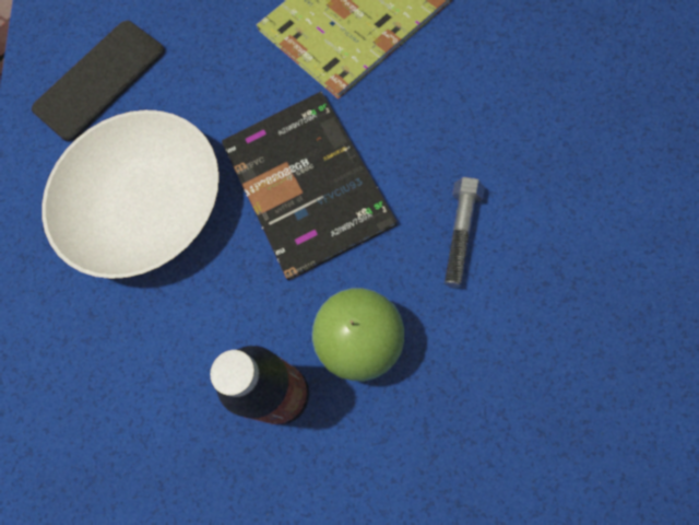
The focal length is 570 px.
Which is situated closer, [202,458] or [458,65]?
[202,458]

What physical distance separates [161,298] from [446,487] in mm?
321

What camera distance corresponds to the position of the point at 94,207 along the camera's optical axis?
0.603 m

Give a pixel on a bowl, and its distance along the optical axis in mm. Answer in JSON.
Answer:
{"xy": [130, 194], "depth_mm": 606}

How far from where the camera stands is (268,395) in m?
0.414

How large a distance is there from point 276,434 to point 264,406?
103 millimetres

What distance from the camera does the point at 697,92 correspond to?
563mm

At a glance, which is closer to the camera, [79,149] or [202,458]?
[202,458]

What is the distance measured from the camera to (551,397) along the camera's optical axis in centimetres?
48.8

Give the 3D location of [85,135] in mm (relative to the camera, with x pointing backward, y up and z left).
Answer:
(-595, 133, 275)

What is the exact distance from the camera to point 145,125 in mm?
603

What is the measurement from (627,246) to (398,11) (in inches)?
13.77

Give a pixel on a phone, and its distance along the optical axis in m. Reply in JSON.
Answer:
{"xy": [97, 80], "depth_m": 0.658}

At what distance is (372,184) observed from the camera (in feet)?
1.858

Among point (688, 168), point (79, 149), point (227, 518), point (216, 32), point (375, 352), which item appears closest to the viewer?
point (375, 352)

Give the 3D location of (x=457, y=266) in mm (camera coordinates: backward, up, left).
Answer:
(-517, -3, -98)

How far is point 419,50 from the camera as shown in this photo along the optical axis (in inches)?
24.53

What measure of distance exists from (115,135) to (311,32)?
9.56 inches

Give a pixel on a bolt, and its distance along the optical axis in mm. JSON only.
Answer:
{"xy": [462, 226], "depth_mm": 528}

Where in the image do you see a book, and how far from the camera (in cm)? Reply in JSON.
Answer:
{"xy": [307, 185], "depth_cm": 57.6}

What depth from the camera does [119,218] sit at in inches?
23.56
